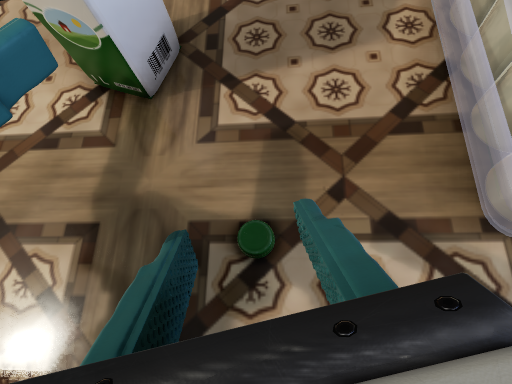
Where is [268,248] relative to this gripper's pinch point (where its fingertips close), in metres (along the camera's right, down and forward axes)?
(0.015, 0.016, 0.044)

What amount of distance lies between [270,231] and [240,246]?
0.024 m

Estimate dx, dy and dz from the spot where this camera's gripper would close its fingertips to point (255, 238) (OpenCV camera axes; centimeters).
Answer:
(0.6, 0.9, 4.6)

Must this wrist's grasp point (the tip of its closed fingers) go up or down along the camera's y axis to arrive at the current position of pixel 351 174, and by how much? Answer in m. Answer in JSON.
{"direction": "up", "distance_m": 0.038}

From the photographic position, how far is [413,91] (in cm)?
27.1

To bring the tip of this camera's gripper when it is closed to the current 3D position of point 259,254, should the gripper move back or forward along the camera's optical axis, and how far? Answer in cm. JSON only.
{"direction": "forward", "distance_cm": 4.4}

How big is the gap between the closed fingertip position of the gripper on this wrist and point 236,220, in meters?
0.065

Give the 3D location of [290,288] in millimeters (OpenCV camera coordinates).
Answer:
(24, 67, 226)

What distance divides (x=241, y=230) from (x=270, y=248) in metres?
0.024

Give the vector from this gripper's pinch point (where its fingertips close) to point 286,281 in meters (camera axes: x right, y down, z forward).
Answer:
(0.028, 0.039, 0.044)

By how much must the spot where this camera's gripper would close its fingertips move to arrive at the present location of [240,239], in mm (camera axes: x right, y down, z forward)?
(-5, 10, 47)

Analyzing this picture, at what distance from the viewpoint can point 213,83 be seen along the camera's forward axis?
298 mm

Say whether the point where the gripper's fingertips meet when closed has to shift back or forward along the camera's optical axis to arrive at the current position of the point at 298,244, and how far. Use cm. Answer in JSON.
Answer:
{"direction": "forward", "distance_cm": 5.2}

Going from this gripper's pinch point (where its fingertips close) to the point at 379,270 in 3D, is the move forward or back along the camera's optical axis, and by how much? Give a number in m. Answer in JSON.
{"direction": "back", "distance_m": 0.086}

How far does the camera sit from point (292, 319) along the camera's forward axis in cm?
7.0

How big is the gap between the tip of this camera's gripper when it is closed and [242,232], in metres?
0.049

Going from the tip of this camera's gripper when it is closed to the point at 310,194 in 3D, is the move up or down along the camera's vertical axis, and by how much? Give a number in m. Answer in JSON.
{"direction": "up", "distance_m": 0.022}

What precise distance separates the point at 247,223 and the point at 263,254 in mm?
25

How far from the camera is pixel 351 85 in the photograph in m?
0.280

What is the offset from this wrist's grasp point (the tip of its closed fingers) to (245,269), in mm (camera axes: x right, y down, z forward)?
(-1, 32, 50)
